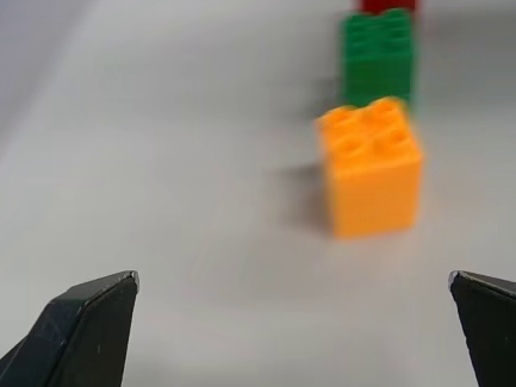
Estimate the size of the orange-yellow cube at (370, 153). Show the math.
Physical size ≈ 4.7 cm
Edge pixels: (364, 107), (382, 232)
Size in the image = √((382 − 364)² + (232 − 107)²) = 126 px
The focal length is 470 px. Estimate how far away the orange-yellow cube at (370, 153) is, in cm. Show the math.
Depth = focal length × physical size / size in the image = 470 × 4.7 / 126 = 17.5 cm
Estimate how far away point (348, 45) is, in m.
0.192
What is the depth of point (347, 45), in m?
0.192
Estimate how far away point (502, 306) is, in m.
0.083
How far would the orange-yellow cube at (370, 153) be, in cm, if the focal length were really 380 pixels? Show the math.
Depth = focal length × physical size / size in the image = 380 × 4.7 / 126 = 14.2 cm
